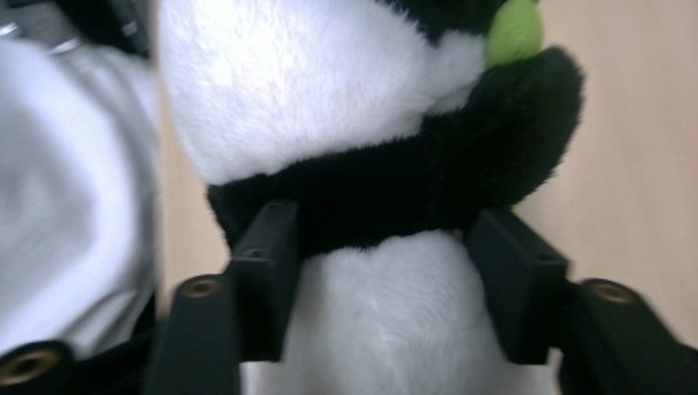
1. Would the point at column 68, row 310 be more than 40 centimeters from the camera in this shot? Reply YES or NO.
NO
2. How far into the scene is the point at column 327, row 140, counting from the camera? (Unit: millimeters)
87 millimeters
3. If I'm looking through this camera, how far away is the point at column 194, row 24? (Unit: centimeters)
8.6 centimeters
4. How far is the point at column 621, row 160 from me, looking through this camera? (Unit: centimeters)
21.2 centimeters
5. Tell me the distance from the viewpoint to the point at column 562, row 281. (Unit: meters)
0.069 meters
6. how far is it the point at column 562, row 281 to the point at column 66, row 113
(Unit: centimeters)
36.8 centimeters
